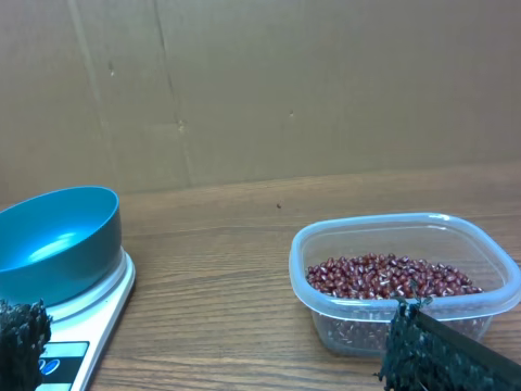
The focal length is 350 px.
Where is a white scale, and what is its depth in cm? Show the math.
Position in the image: (85, 315)
Endpoints: (50, 306), (110, 334)
Apparent size = sqrt((110 - 50)**2 + (334 - 306)**2) = 66 px
Physical size ~ 6.5 cm
Depth = focal length * physical size / apparent size = 350 * 6.5 / 66 = 34.5 cm
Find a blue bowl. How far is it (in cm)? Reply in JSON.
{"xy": [26, 244], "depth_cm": 42.5}
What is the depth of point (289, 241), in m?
0.448
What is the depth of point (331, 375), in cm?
27.5
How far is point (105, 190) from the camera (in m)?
0.419
